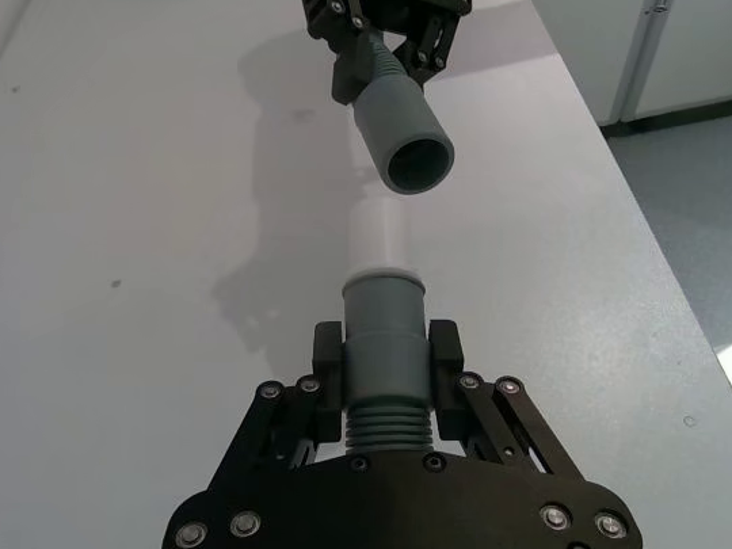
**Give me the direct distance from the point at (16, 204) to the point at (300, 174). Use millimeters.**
About 185 mm

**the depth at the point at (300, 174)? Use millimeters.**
About 350 mm

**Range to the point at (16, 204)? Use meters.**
About 0.344 m

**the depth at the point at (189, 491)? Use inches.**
About 8.7 in

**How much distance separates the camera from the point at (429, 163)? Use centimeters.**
About 20.3 cm

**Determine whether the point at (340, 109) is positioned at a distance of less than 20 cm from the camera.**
No

